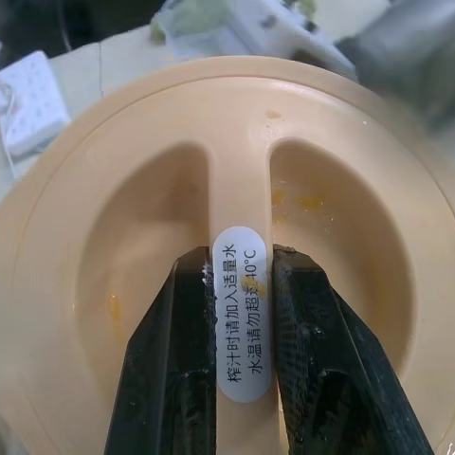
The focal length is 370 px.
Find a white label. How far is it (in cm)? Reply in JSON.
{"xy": [240, 327], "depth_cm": 8.4}
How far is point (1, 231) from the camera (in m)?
0.10
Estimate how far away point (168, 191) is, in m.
0.12
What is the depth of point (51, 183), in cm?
10.4
